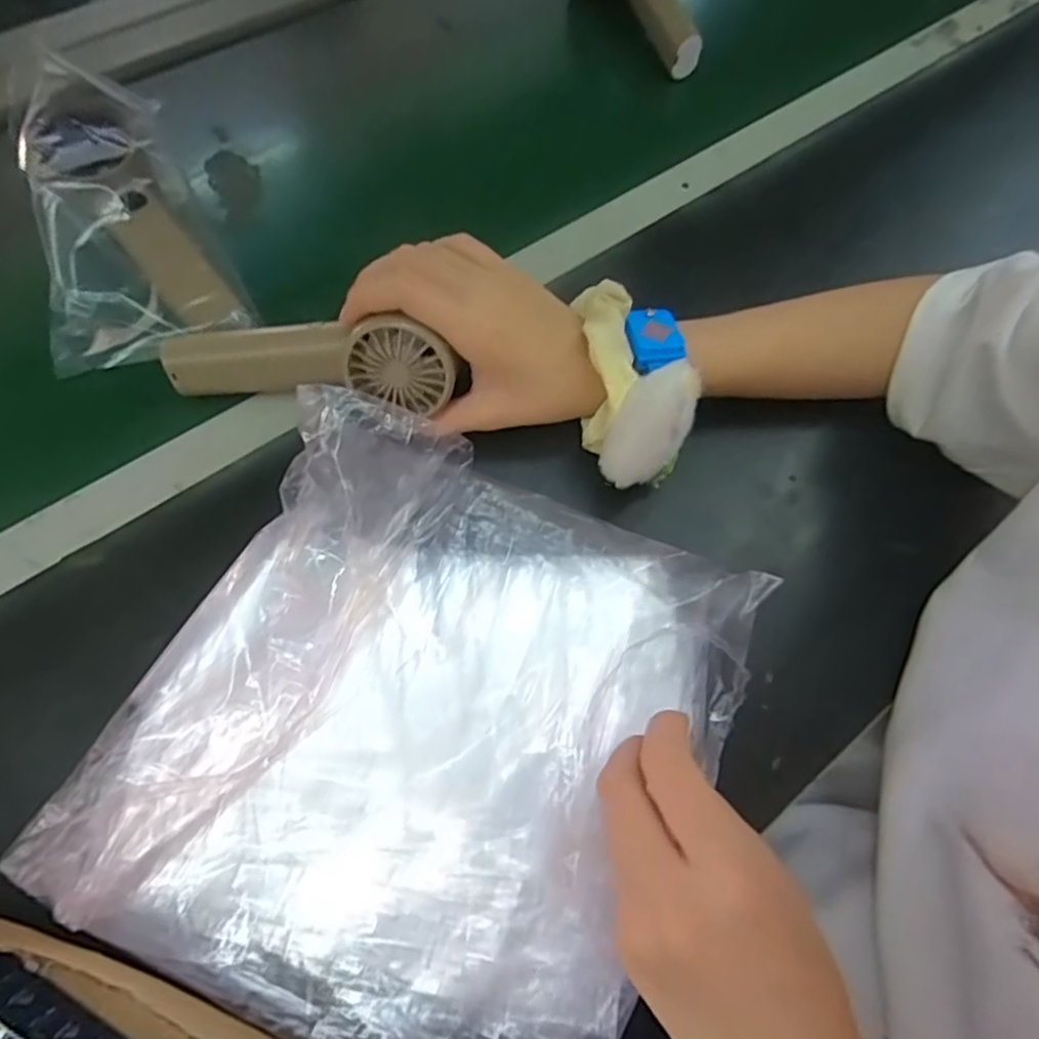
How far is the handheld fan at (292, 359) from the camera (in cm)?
32.9
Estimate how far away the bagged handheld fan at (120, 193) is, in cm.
36.6
